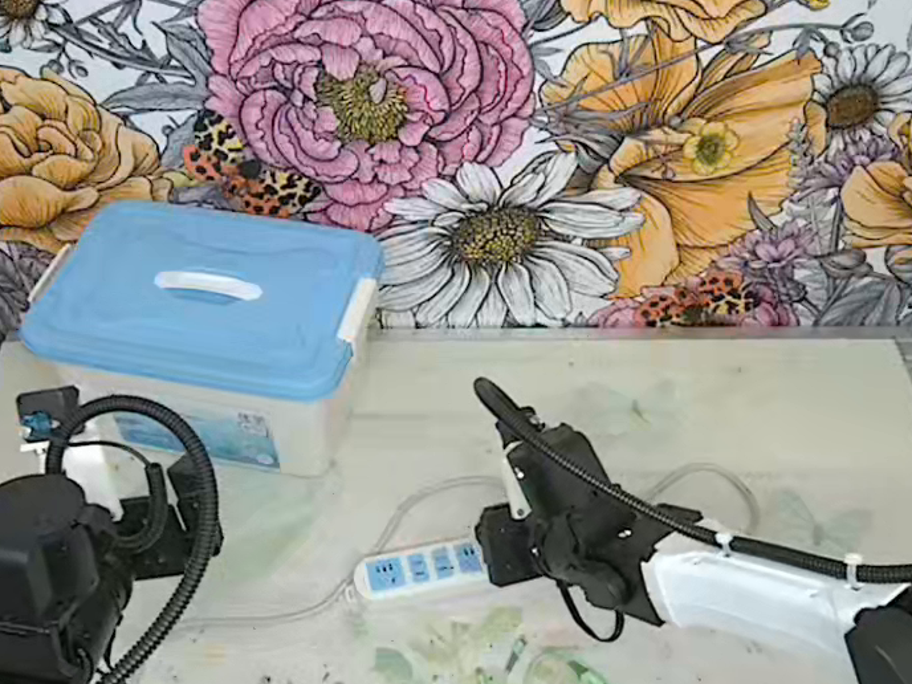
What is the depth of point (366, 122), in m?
1.063
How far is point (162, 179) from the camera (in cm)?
111.6
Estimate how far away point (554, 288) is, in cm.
123.8
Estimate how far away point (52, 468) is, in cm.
61.3
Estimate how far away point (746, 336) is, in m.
1.285
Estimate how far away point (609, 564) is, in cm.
71.2
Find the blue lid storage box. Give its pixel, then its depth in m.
(240, 324), 1.010 m
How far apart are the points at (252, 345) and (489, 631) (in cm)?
36.3
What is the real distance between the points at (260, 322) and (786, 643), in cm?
60.6
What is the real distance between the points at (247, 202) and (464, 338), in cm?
32.4
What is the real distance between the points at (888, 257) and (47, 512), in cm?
103.1
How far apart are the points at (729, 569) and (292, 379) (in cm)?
47.7
